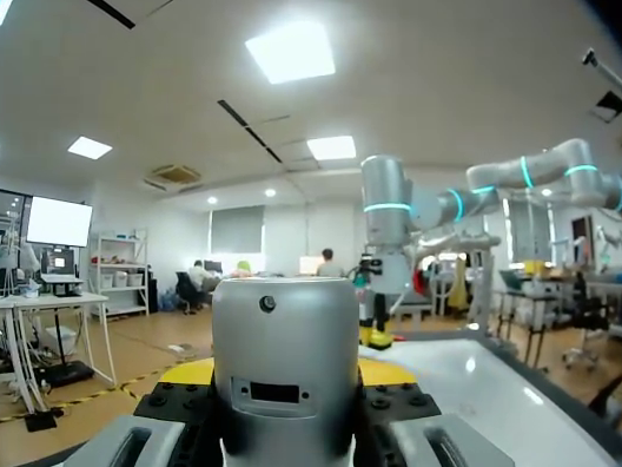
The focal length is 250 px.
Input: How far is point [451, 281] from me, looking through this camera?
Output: About 4.25 meters.
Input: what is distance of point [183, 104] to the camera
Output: About 2.12 meters.
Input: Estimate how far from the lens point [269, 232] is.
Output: About 5.23 meters.
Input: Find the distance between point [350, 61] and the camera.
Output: About 1.77 meters.
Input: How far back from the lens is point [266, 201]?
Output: About 5.22 meters.
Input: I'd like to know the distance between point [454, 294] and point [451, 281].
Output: About 0.64 meters.
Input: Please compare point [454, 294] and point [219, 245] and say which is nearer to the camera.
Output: Point [454, 294].
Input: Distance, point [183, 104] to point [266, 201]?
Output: About 3.20 meters.
